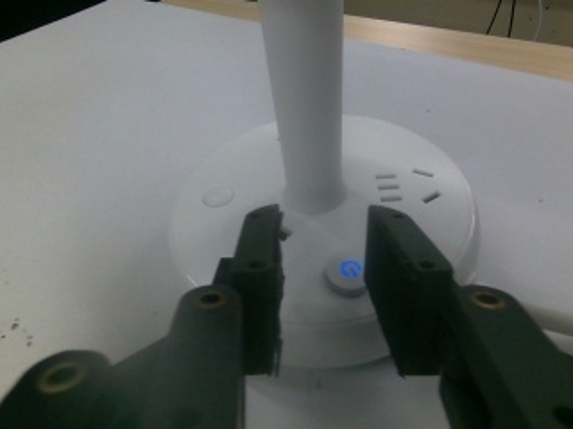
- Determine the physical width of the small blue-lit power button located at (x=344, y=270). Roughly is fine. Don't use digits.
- one centimetre
